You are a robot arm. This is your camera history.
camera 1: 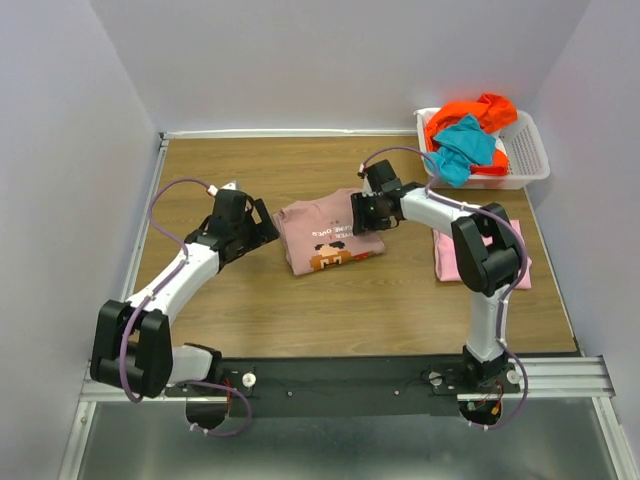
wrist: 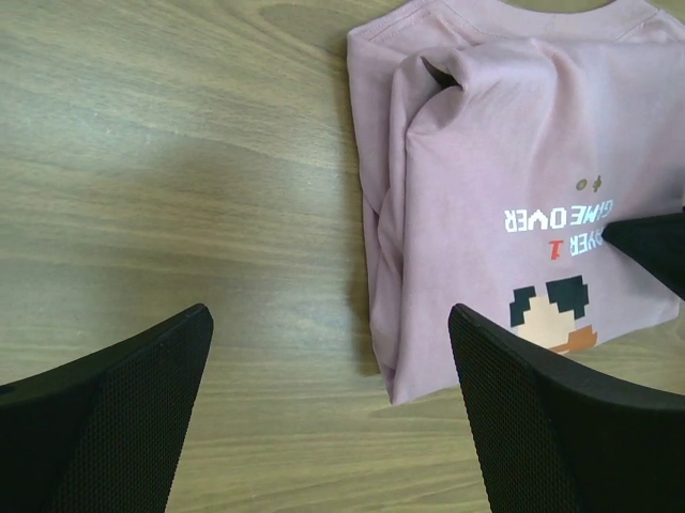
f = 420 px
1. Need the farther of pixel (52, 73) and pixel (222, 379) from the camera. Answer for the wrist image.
pixel (222, 379)
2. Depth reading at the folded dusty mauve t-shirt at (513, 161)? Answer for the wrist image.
around 0.242 m
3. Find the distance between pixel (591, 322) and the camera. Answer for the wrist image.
around 0.280 m
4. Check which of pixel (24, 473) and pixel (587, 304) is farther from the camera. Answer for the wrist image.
pixel (587, 304)
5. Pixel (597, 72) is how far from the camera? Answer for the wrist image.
around 0.247 m
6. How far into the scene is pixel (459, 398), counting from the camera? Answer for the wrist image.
around 0.298 m
